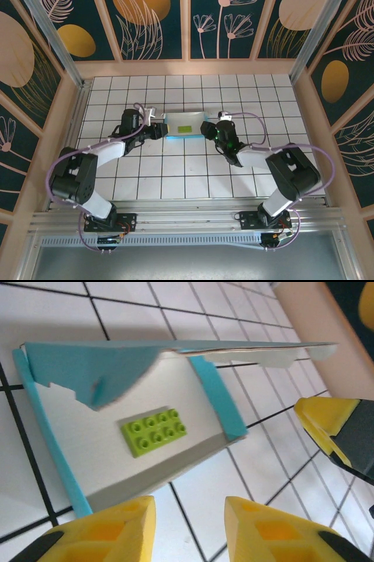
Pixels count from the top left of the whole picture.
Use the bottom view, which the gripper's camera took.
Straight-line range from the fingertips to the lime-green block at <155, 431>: 139 mm.
